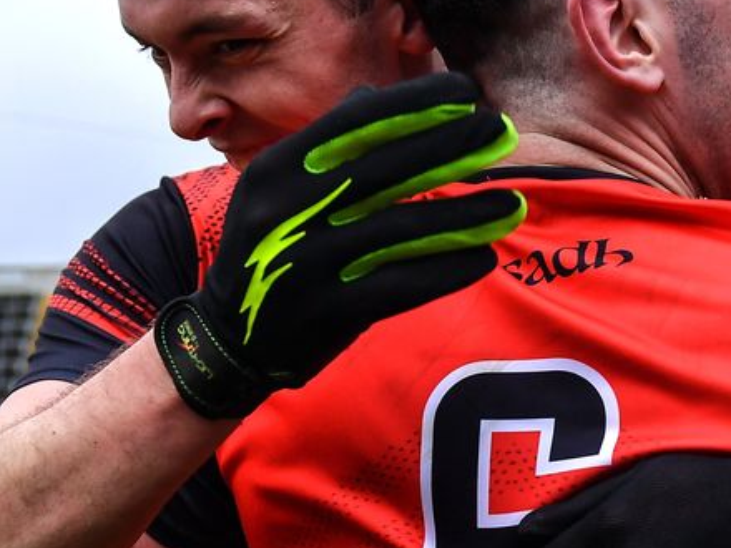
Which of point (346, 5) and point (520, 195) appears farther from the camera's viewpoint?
point (346, 5)

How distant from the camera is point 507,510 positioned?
1.29 meters

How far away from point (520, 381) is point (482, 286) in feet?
0.34

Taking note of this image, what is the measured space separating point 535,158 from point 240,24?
0.39m

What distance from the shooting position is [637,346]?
1.27 metres

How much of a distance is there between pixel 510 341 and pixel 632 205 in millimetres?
182

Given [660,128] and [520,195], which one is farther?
[660,128]

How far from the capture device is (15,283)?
43.7 m

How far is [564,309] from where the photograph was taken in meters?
1.29

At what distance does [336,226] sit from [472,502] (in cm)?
31

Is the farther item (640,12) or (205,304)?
(640,12)

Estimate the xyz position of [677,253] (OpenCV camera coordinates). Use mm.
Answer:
(293, -20, 1320)

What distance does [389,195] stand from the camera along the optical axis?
1.16 metres

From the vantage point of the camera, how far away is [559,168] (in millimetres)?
1405

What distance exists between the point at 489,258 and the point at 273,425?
1.14 ft

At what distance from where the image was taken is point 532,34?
1529mm

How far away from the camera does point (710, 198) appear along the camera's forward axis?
1545mm

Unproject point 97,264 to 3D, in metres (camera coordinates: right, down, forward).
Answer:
(-0.32, -0.01, 1.77)

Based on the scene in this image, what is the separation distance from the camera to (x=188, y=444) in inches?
48.7

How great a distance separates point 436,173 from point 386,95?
0.25 feet

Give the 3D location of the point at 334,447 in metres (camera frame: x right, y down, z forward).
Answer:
(-0.03, 0.17, 1.36)
